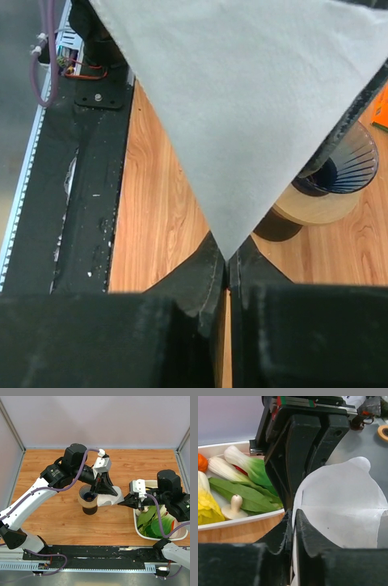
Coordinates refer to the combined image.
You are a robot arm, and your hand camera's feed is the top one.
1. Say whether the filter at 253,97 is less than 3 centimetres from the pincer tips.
no
